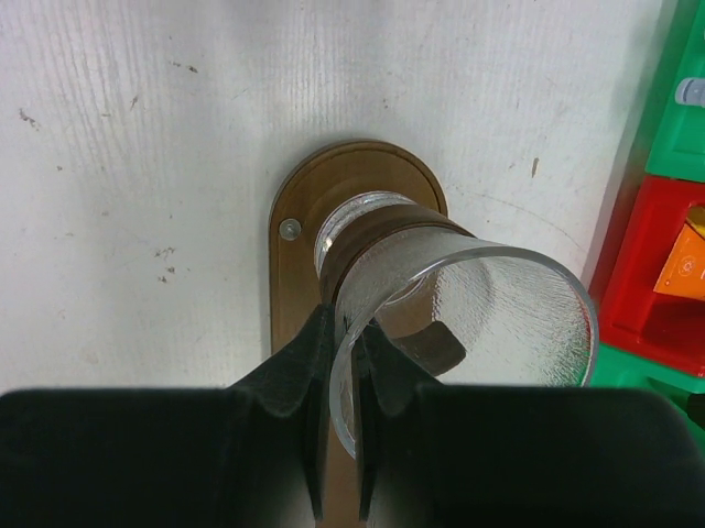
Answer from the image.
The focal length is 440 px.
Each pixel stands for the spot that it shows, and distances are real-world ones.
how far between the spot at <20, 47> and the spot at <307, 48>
roughly 128 mm
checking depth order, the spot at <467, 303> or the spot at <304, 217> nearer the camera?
the spot at <467, 303>
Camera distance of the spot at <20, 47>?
roughly 190 mm
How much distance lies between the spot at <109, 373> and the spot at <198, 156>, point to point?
roughly 144 mm
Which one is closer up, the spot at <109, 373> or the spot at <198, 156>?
the spot at <198, 156>
